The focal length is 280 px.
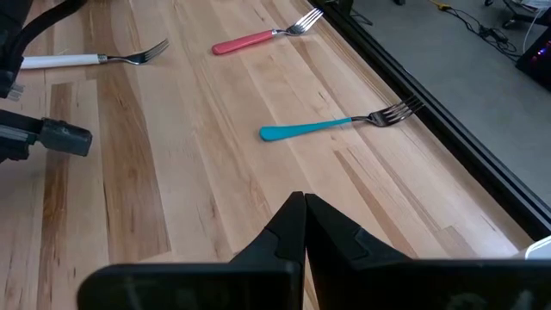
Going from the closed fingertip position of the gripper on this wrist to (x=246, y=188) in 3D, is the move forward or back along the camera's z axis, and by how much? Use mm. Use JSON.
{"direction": "forward", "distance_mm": 154}

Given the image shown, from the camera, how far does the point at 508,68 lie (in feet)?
7.591

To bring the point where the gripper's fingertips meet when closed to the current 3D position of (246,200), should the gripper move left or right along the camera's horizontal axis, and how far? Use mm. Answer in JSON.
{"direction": "left", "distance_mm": 41}

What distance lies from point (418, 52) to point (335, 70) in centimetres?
228.0

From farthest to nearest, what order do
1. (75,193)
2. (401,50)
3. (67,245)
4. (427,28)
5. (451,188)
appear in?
1. (427,28)
2. (401,50)
3. (451,188)
4. (75,193)
5. (67,245)

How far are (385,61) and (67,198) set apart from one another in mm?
413

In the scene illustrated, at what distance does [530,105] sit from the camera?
2027mm

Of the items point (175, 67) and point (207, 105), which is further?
point (175, 67)

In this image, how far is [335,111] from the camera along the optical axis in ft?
1.134

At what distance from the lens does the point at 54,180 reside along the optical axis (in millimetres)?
239

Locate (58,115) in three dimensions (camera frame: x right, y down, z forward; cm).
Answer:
(-22.7, -4.1, 28.3)

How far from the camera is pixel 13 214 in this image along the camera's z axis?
0.713ft

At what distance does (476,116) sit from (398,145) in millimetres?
1952

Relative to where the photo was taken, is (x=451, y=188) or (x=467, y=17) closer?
(x=451, y=188)

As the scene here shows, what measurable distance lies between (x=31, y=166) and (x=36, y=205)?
4.2 cm

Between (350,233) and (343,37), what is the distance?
0.449 meters

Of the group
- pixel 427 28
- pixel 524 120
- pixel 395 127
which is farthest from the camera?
pixel 427 28

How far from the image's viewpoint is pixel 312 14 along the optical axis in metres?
0.473

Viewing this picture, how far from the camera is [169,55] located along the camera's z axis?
0.368 m

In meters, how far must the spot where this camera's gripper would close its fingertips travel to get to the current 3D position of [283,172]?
0.170

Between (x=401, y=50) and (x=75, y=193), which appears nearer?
(x=75, y=193)

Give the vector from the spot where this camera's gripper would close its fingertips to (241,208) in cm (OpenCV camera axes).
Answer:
(-4.5, 2.9, 14.0)

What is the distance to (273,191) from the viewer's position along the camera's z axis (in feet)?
0.866

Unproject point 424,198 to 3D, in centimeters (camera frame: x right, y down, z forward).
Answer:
(14.7, 4.4, 28.3)

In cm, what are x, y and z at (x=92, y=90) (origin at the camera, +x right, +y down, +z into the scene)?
(-21.1, -7.3, 31.0)

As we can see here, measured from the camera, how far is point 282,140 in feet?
1.001

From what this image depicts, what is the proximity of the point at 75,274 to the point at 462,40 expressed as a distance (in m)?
3.162
